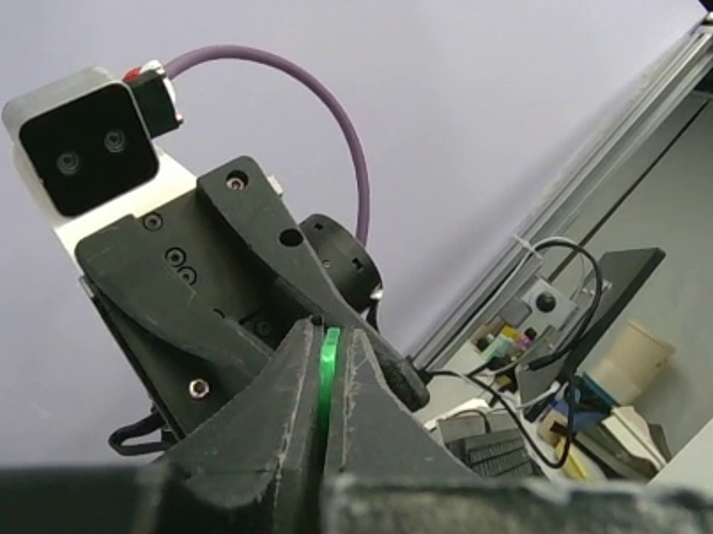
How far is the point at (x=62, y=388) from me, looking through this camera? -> Somewhere near 77.1 cm.
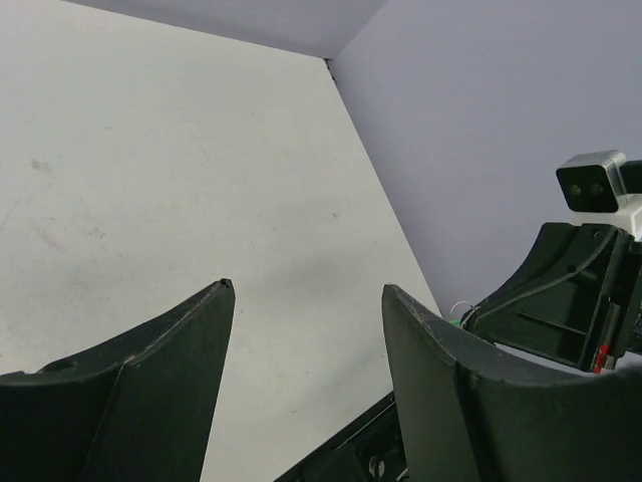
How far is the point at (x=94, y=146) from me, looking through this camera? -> Somewhere near 49.3 cm.
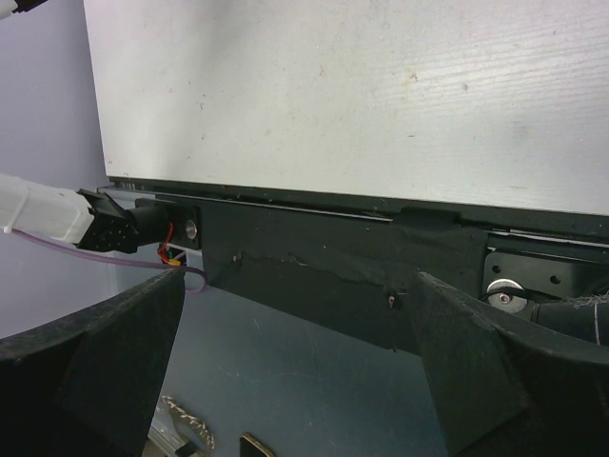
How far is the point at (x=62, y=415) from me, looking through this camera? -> Somewhere near 7.2 cm.
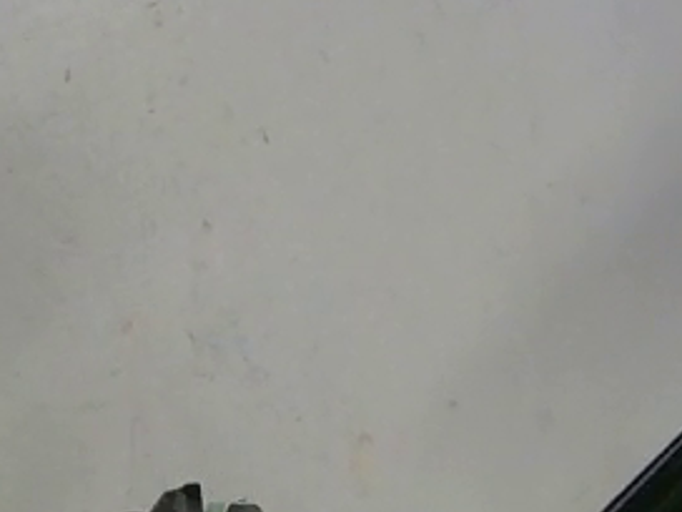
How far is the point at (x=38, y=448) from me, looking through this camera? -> Somewhere near 29.1 cm.
